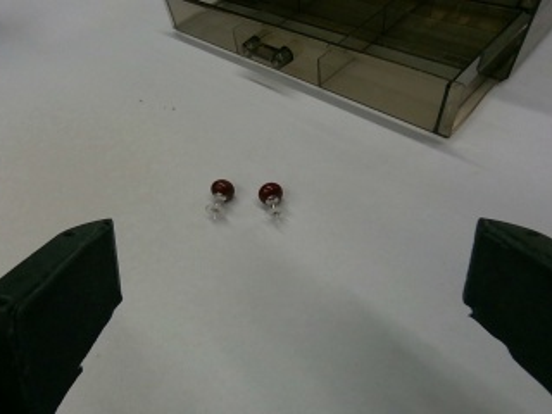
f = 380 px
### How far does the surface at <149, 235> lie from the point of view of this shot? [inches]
approx. 6.9 in

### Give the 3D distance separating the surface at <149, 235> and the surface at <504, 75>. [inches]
approx. 8.0 in

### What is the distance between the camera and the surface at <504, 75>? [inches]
approx. 8.1 in

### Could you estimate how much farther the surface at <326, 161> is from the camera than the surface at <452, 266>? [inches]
approx. 1.7 in

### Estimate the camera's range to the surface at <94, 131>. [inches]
approx. 9.2 in

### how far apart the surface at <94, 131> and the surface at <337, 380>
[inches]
approx. 8.0 in

